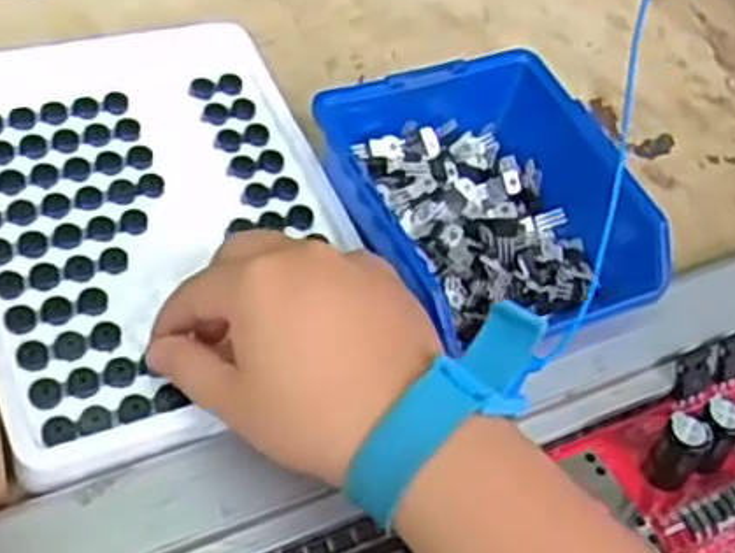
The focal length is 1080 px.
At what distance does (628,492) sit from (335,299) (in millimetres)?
151

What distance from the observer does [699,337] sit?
467mm

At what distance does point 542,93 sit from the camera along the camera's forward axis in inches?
19.69

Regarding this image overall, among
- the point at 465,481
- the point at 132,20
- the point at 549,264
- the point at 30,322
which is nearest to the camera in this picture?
the point at 465,481

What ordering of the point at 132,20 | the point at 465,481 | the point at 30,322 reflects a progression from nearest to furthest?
the point at 465,481, the point at 30,322, the point at 132,20

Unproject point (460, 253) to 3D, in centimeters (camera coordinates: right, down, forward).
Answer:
(4.1, -1.0, 47.0)

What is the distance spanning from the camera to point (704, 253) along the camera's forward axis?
1.810 ft

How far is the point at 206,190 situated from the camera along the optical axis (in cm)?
47.1

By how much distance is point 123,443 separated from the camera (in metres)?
0.39

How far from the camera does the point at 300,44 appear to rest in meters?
0.57

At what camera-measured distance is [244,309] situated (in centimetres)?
35.5

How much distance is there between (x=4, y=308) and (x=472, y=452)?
194 mm

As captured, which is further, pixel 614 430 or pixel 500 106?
pixel 500 106

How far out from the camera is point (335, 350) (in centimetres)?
34.4

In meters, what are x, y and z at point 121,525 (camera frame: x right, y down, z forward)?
(-0.084, 0.085, 0.373)

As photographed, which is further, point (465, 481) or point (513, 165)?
point (513, 165)

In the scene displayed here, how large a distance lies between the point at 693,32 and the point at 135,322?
1.315ft

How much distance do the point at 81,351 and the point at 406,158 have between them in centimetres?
16.7

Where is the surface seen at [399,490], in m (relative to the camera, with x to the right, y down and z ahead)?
(0.010, 0.065, 0.333)

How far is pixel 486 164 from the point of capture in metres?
0.51

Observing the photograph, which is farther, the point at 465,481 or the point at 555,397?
the point at 555,397

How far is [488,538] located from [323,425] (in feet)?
0.20

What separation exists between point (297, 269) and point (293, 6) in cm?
27.5
